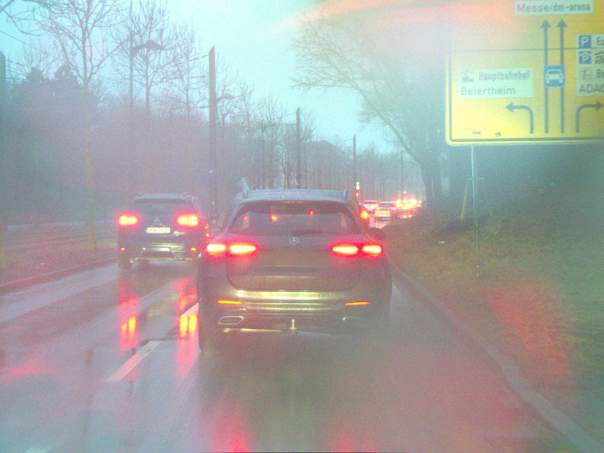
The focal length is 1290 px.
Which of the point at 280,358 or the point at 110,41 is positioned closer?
the point at 280,358

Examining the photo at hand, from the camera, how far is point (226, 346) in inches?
452

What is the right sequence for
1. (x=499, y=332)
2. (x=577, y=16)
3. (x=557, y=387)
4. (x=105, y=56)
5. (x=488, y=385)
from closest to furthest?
(x=557, y=387)
(x=488, y=385)
(x=499, y=332)
(x=577, y=16)
(x=105, y=56)

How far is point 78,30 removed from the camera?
34296mm

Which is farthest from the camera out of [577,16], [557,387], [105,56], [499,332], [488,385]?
[105,56]

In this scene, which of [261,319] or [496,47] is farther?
[496,47]

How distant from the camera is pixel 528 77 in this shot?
20647mm

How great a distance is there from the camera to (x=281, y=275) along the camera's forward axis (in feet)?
37.7

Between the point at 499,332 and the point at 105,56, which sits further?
the point at 105,56

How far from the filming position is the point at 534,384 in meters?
10.7

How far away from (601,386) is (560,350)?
55.9 inches

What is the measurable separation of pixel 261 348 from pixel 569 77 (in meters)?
10.8

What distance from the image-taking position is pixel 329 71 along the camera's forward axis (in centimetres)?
2087

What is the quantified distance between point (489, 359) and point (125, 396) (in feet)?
10.4

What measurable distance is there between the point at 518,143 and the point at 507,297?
4.09 metres

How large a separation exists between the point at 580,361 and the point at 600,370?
1.51 ft

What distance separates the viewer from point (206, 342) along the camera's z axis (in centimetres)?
1134

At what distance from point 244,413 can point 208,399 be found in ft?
1.11

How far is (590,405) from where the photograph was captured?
9.86 meters

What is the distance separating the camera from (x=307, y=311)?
11.5m

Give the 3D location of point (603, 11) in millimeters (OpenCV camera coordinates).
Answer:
(4763, -3384, 20465)

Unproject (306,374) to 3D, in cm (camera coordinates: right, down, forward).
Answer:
(4, 130, 1149)

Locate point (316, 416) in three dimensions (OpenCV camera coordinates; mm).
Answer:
(131, 1666, 11387)
